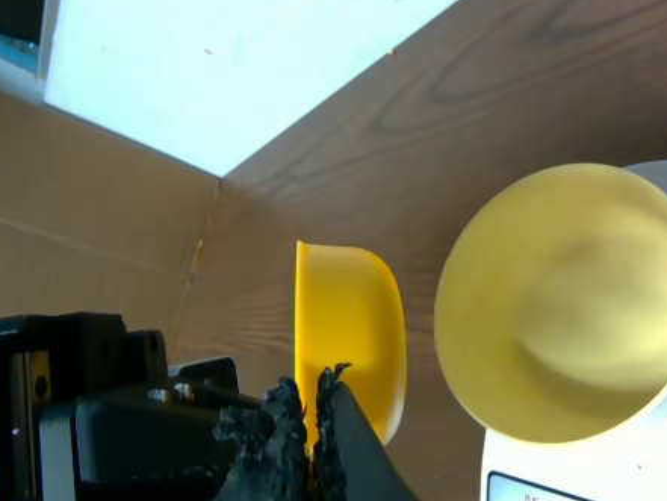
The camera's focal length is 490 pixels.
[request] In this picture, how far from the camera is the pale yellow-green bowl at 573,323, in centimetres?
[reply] 24.3 centimetres
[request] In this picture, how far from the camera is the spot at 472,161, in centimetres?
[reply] 39.9 centimetres
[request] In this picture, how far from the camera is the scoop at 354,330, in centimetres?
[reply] 11.8 centimetres
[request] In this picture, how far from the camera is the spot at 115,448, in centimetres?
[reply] 11.4 centimetres
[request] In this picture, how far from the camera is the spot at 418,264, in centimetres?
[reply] 40.9 centimetres
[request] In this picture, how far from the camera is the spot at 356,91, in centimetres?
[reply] 60.8 centimetres
